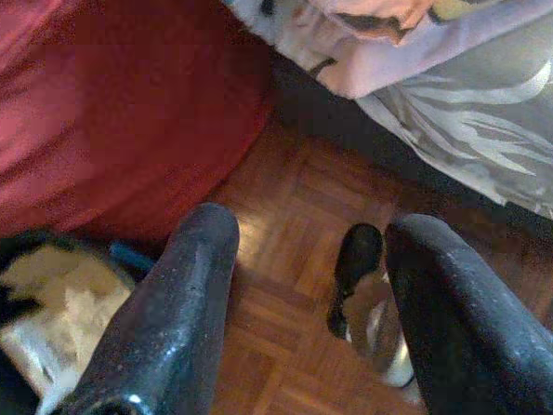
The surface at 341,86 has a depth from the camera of 31.6 centimetres.
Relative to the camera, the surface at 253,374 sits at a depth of 65.4 centimetres.
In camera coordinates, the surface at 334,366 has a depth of 66.0 centimetres.
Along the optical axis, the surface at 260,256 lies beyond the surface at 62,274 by 20.1 centimetres.
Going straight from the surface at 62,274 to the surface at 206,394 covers 46.2 centimetres.
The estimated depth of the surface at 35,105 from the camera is 25.7 centimetres.
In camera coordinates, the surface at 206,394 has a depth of 6.9 centimetres.
